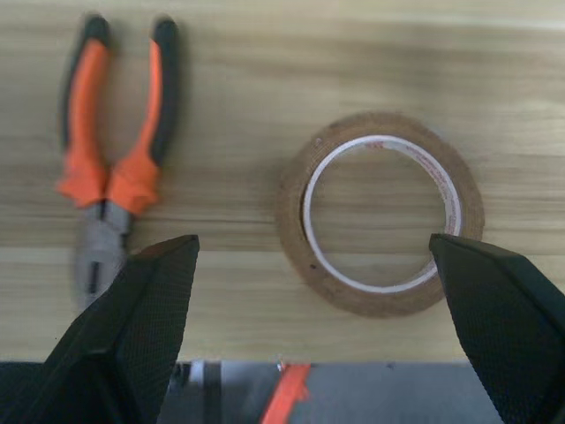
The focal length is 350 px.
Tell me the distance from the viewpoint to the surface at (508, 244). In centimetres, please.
About 18.3 centimetres from the camera.
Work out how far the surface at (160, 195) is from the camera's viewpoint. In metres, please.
Maybe 0.175 metres.
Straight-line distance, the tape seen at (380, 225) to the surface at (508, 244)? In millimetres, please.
The distance is about 70 millimetres.
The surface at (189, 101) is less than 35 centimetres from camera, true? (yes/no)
Yes.
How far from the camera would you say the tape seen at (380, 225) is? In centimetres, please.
Somewhere near 18.0 centimetres.
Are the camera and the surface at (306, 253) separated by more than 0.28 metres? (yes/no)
No.
